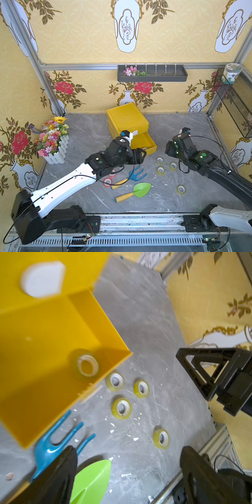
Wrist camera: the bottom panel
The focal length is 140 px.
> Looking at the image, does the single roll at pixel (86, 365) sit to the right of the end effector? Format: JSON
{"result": false}
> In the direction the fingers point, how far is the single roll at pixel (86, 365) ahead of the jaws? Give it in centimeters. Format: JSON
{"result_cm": 16.4}
